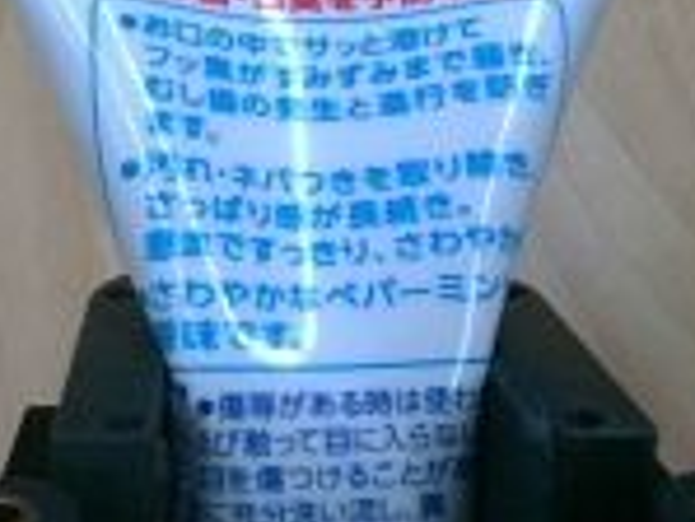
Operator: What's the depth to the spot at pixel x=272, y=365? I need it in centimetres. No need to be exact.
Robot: Approx. 8 cm
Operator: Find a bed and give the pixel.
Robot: Not visible
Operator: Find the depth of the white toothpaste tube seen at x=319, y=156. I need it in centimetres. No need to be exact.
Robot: Approx. 8 cm
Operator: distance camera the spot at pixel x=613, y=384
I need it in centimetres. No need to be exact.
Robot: Approx. 8 cm
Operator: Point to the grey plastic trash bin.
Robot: Can't see any grey plastic trash bin
